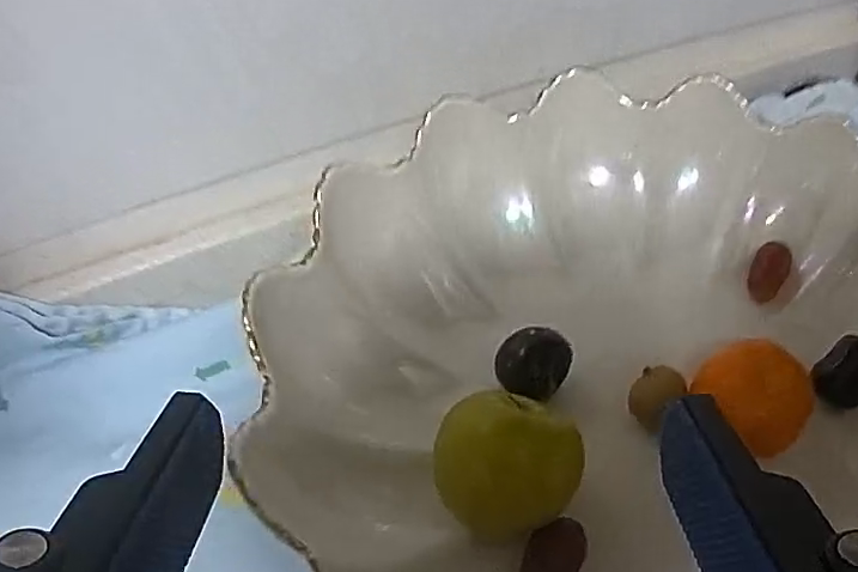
Centring the white scalloped bowl at 613,221 horizontally in the photo means moving it to the left.
The answer for where the green fruit at 506,458 is vertically in the image relative to the white scalloped bowl at 613,221 is down.
Against the white scalloped bowl at 613,221, in depth from the camera, the green fruit at 506,458 is closer.
